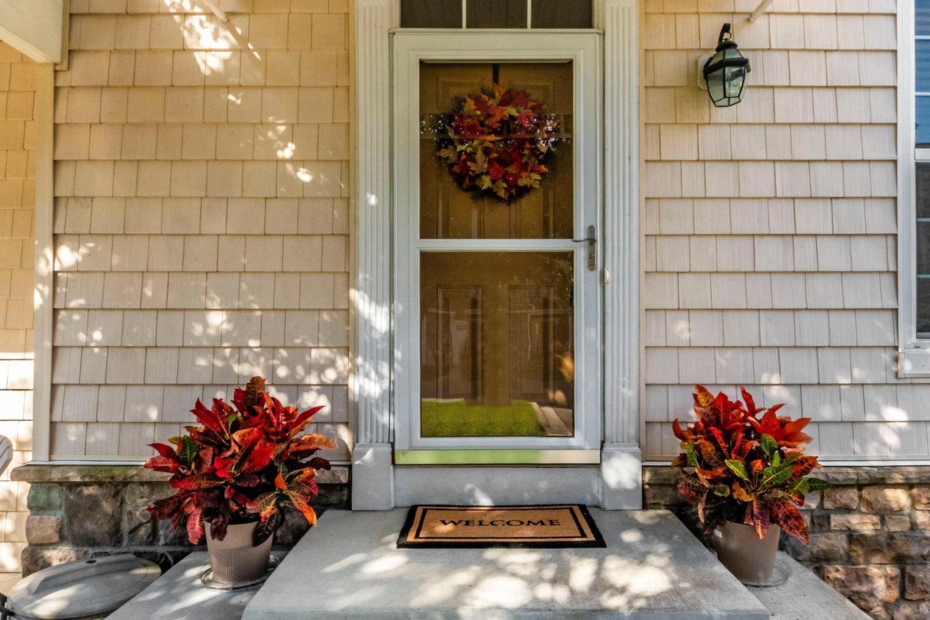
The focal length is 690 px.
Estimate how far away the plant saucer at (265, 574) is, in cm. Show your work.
Opposite edges: (200, 579), (283, 557)
Actual size ≈ 31.1 cm
Size in the image = √((283 − 200)² + (579 − 557)²) = 86 px
Distance = focal length × actual size / size in the image = 690 × 31.1 / 86 = 249.5 cm
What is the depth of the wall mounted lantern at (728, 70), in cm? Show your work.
Opposite edges: (728, 23), (717, 107)
Actual size ≈ 34.1 cm
Size in the image = √((728 − 717)² + (107 − 23)²) = 85 px
Distance = focal length × actual size / size in the image = 690 × 34.1 / 85 = 276.8 cm
